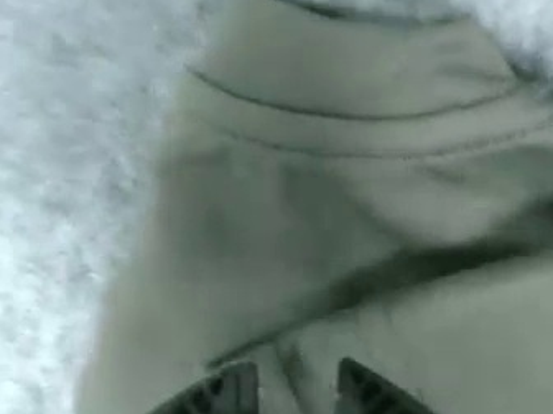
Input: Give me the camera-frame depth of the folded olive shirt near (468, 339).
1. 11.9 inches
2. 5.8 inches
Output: 2
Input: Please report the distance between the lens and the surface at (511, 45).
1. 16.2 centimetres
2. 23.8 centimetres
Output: 1
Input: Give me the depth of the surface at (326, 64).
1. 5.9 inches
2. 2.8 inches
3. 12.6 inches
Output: 1
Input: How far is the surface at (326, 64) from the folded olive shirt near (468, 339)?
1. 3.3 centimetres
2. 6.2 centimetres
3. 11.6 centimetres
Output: 2
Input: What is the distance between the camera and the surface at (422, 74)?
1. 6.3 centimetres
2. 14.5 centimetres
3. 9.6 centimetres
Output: 2
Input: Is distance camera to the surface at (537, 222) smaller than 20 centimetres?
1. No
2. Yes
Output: 2
